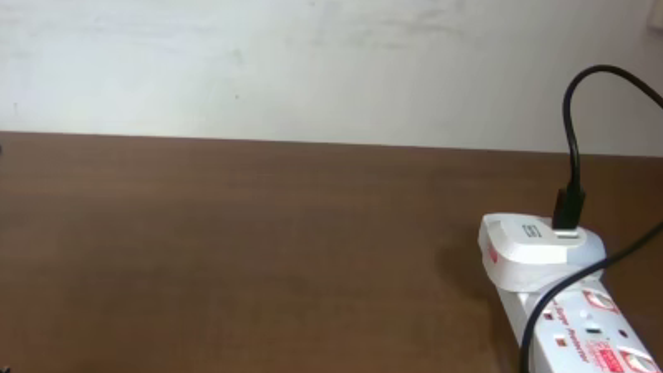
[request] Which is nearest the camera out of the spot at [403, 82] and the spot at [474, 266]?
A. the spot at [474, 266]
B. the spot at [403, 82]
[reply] A
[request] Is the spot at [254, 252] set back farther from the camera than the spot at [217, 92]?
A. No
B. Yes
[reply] A
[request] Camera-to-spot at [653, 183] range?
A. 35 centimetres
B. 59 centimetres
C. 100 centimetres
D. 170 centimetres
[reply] B
